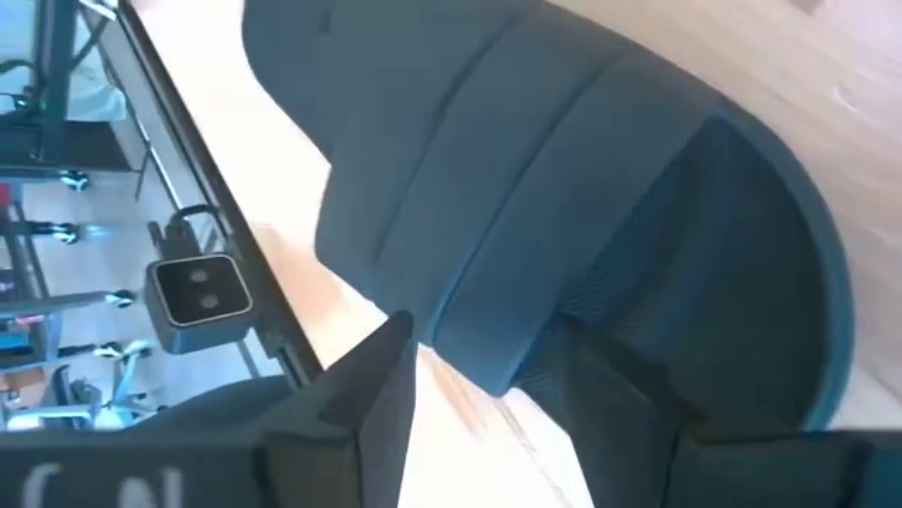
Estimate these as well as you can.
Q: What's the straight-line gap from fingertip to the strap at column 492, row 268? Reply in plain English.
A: Straight-line range from the fingertips to the strap at column 492, row 268: 15 millimetres.
